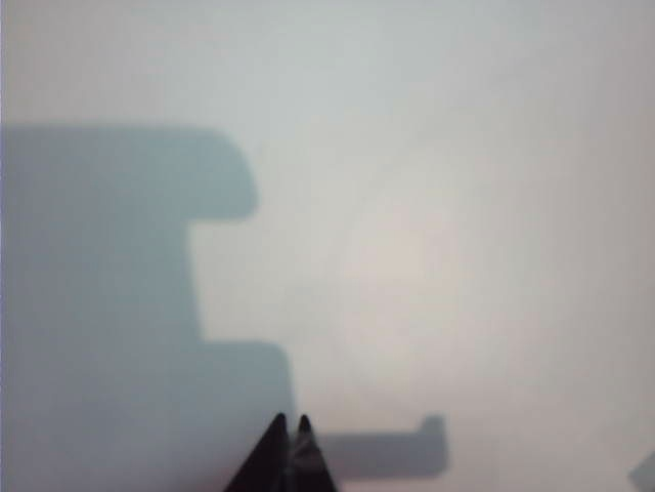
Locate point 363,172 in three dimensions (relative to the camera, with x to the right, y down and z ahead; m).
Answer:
(0.009, -0.024, 0.150)

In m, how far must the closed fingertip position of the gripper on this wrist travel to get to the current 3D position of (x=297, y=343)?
0.056

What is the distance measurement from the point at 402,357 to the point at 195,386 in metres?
0.067

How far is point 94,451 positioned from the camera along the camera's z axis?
148 mm

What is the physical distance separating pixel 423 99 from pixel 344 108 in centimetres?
2.6

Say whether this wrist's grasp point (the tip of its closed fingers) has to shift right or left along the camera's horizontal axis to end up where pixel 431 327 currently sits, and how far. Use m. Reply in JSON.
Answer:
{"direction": "right", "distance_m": 0.041}

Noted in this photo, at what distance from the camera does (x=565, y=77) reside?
153mm

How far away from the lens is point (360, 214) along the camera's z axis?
0.494ft

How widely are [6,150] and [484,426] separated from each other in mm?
176

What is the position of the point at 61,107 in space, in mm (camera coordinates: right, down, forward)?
(-85, -43, 144)

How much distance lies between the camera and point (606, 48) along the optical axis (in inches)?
6.04

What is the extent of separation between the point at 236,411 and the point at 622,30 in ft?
0.582

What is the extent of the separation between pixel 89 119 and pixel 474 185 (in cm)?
12.4

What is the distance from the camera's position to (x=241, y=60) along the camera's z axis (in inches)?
5.78

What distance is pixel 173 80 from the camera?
0.479ft

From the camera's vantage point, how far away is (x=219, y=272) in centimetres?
14.9

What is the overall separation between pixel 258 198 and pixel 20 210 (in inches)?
2.88

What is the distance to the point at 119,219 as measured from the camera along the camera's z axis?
14.7cm

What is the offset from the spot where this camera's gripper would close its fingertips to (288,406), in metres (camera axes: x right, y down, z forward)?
(-0.006, 0.014, 0.056)

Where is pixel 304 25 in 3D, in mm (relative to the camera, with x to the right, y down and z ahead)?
(-10, -70, 148)

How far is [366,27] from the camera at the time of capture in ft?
0.488

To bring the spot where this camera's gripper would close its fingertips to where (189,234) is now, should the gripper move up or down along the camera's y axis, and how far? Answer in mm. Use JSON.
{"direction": "up", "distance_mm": 42}
